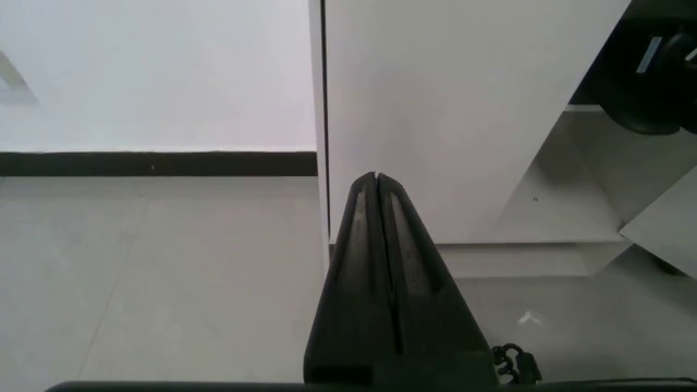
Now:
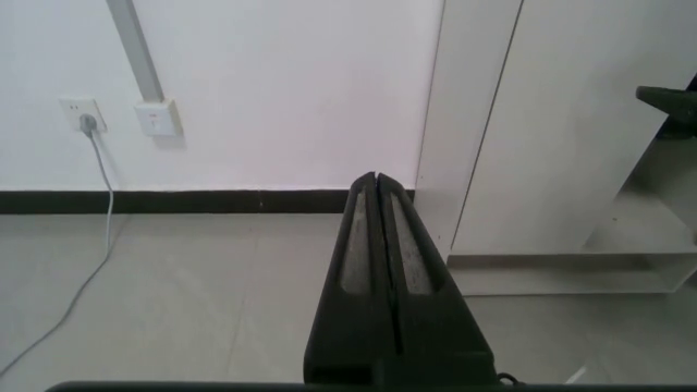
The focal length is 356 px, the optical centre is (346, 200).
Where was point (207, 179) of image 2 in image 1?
[75, 137]
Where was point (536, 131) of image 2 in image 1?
[393, 98]
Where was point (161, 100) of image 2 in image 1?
out of view
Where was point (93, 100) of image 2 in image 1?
out of view
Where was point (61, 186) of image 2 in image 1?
out of view
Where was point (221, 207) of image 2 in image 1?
[102, 169]
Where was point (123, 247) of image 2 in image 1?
out of view
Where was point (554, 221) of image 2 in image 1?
[450, 208]
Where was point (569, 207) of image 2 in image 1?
[464, 193]
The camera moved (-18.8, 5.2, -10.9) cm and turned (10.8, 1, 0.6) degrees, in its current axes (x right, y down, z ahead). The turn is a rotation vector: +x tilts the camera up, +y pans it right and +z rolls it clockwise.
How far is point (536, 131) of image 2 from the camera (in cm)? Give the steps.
In image 1: (393, 98)
Lens distortion: small
Corrected for the turn = (393, 98) rotated by (-10.8, -1, -0.6) degrees = (384, 167)
Shift in x = 384 - 536 = -152 px
Pixels from centre = 384 - 346 = 38 px
Depth = (focal length * move right - pixels from centre * move ahead) / shift = (356 * (-18.8) - 38 * (-10.9)) / (-152) = (-6692.8 - (-414.2)) / (-152) = -6278.6 / (-152) = 41.3 cm
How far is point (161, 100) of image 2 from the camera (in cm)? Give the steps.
In image 1: out of view, so can't triangulate
Depth by eye ≈ 58.7 cm
